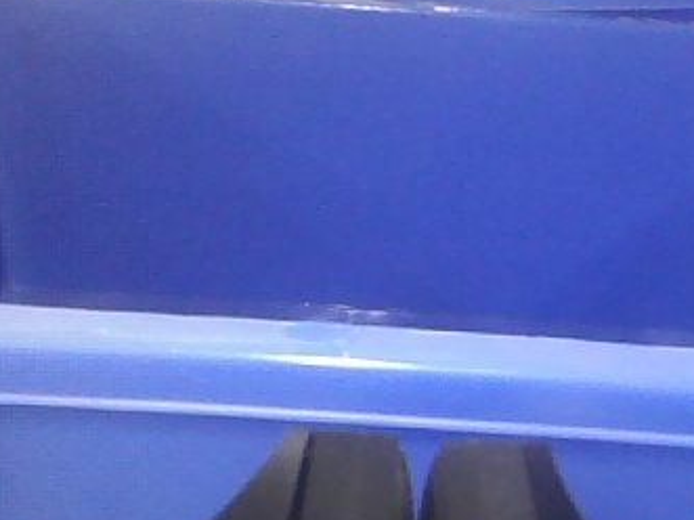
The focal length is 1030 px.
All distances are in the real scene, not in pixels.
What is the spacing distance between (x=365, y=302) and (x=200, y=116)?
0.132 m

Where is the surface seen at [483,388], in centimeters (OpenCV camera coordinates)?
(2.8, 2.7, 21.4)

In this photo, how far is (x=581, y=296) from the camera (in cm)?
54.8

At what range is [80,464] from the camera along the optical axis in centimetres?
23.6

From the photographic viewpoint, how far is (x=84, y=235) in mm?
560

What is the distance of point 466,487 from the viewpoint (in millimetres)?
101

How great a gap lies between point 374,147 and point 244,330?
32.5cm

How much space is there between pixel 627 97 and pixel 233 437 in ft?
1.153

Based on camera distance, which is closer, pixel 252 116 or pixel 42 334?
pixel 42 334

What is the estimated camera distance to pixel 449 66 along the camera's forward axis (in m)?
0.513

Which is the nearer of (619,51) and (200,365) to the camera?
(200,365)

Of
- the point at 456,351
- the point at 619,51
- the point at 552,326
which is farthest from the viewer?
the point at 552,326

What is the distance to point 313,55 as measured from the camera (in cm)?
51.6

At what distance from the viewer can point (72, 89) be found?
0.533 metres

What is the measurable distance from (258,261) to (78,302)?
0.103 meters

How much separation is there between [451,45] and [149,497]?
0.328 meters

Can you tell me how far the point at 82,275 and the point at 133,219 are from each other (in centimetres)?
4.4

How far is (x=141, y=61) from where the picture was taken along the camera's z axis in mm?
525

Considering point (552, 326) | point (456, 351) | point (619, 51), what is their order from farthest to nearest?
point (552, 326) → point (619, 51) → point (456, 351)

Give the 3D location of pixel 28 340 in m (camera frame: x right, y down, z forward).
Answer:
(-0.067, 0.017, 0.221)

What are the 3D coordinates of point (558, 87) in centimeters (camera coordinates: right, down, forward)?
(10.6, -8.7, 51.4)

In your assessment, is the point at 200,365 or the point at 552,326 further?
the point at 552,326

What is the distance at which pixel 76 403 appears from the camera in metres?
0.224
